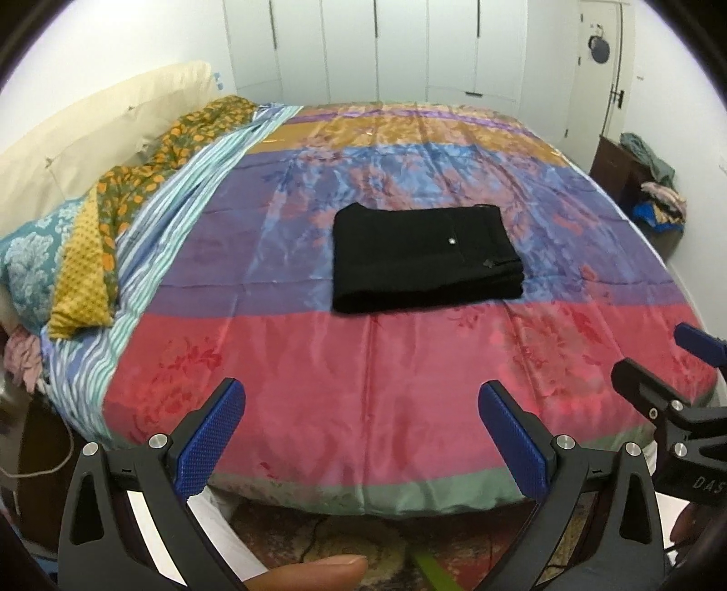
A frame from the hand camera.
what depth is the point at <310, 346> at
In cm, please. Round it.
I'd say 38 centimeters.
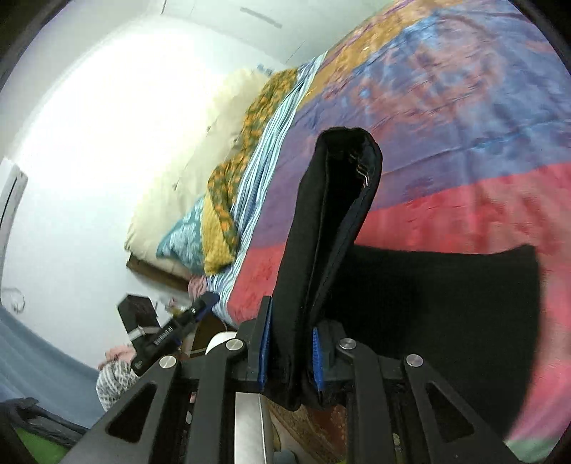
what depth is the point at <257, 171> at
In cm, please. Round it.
I'd say 89 centimeters.
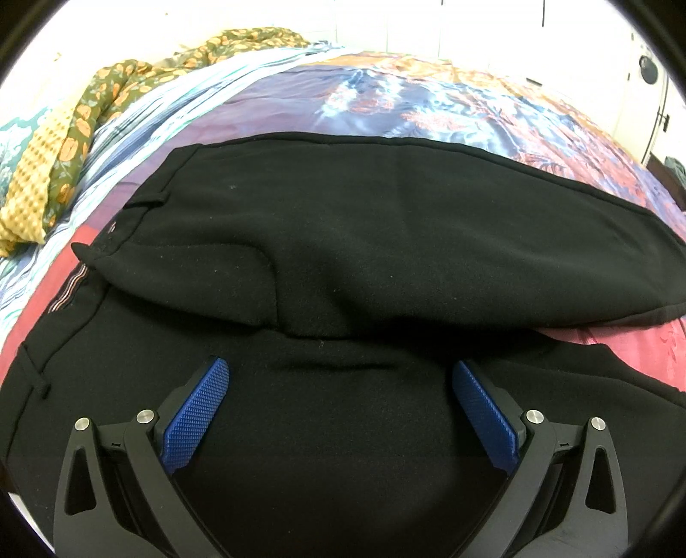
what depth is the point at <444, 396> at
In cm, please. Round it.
I'd say 9 centimeters.
